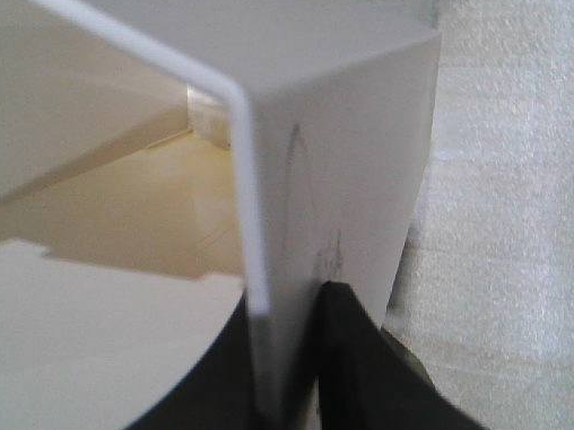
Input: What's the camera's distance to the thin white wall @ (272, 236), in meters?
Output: 0.094 meters
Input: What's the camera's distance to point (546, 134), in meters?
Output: 0.670 meters
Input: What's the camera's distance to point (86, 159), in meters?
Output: 0.460 meters
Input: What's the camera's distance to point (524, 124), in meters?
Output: 0.680 meters
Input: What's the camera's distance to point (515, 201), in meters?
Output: 0.658 meters
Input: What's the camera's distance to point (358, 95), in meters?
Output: 0.130 meters
